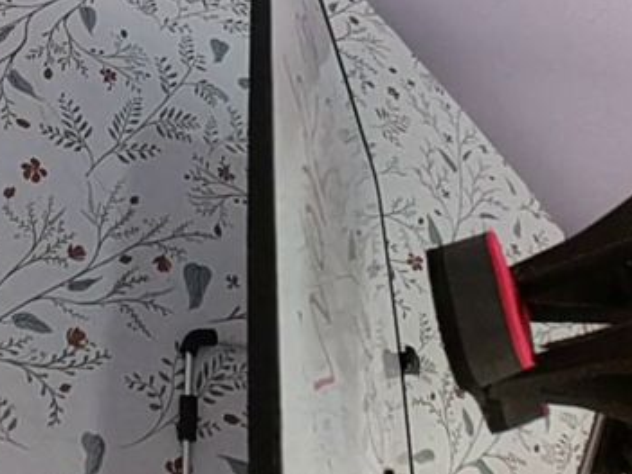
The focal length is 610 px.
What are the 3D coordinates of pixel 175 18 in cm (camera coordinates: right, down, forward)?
(-12.0, -18.6, 49.4)

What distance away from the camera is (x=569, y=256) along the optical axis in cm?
15.8

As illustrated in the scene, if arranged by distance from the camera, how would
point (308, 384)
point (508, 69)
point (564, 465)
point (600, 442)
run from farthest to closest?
point (508, 69) > point (600, 442) > point (564, 465) > point (308, 384)

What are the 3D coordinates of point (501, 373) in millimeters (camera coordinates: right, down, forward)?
(45, 33, 143)

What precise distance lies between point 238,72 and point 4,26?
20.1 centimetres

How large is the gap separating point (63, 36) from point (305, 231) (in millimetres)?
340

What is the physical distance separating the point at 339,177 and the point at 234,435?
17.3 cm

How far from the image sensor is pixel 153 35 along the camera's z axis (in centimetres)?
47.1

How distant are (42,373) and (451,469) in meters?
0.295

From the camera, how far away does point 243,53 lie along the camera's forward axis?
0.525 metres

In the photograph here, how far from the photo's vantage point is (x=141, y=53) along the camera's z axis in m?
0.453

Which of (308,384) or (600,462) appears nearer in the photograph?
(308,384)

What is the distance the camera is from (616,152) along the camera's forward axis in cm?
66.6

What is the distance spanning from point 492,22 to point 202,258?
48.7 centimetres

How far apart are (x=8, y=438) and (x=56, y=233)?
126mm

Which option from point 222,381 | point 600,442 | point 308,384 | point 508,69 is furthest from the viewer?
point 508,69

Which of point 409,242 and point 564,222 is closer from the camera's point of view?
point 409,242

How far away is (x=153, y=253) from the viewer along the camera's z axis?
377 millimetres

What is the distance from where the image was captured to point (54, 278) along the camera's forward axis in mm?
329

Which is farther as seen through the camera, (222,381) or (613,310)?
(222,381)

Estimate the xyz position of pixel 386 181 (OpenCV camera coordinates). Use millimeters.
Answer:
(64, -50, 551)

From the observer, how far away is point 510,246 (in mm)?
621

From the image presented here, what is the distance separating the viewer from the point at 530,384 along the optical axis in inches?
5.96
